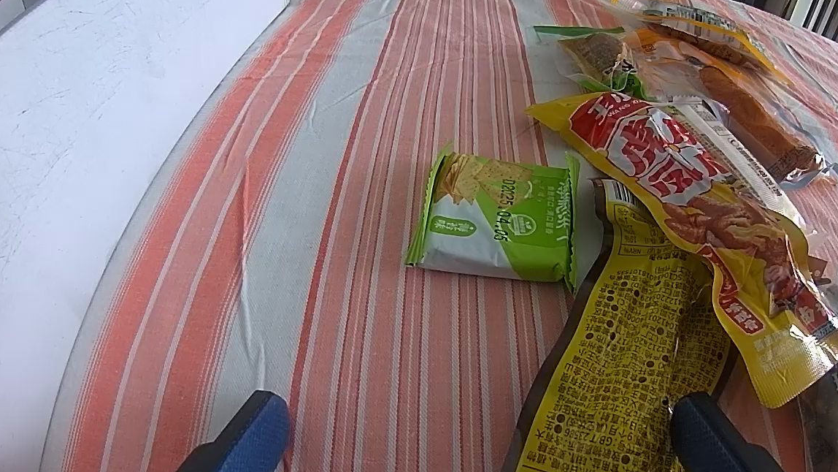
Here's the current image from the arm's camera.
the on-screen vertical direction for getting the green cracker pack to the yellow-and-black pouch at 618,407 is down
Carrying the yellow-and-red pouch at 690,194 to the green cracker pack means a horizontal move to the left in the frame.
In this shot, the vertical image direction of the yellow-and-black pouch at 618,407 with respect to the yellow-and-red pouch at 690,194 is down.
